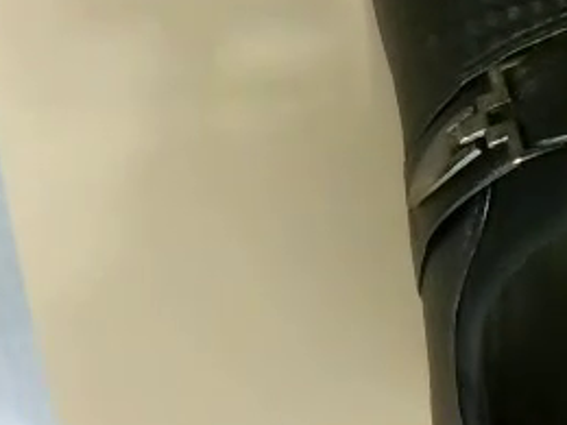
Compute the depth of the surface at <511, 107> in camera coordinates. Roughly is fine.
Roughly 6 inches.
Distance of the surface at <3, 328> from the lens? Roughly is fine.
The depth is 49 inches.
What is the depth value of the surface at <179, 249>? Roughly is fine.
10 inches from the camera.
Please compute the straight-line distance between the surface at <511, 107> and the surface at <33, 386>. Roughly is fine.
approx 49 inches
